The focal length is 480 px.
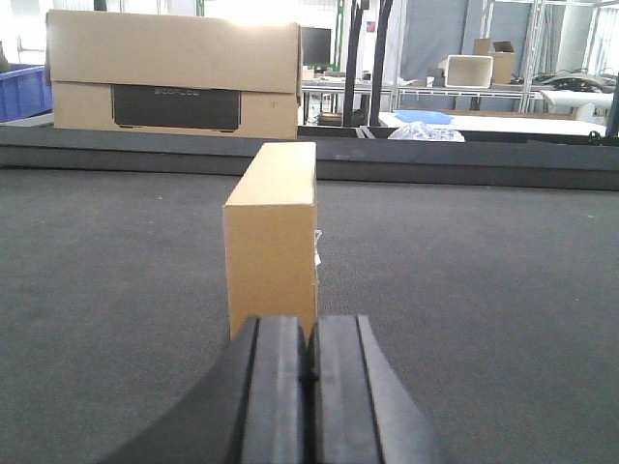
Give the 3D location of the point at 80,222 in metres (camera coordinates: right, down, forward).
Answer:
(-0.311, 0.016, 0.673)

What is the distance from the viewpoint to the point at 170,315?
444 millimetres

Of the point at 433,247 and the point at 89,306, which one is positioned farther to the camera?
the point at 433,247

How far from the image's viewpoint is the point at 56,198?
2.558ft

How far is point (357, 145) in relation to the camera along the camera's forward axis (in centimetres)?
93.6

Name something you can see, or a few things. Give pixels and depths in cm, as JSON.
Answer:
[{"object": "package", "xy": [272, 238], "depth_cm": 28.8}]

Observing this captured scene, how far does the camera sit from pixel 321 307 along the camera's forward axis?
0.46 meters

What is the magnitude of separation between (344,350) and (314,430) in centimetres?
2.2

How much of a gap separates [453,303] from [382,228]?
0.22m

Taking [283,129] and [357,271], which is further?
[283,129]

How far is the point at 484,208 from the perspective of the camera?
0.80 meters

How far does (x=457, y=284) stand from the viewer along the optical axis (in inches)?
20.69

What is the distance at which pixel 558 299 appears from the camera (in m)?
0.51

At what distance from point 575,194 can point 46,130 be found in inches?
39.70

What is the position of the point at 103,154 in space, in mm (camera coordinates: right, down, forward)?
(-390, -112, 939)

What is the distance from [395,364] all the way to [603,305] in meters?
0.26

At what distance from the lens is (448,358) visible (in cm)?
39.6

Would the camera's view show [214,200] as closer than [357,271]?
No
